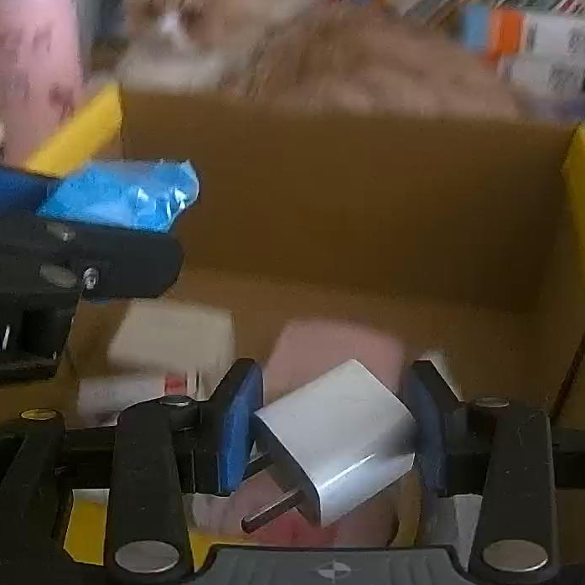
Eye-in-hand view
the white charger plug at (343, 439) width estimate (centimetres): 2.9
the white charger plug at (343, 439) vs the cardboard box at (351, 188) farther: cardboard box
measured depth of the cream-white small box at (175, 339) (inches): 11.1
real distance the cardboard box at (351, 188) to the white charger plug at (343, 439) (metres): 0.206
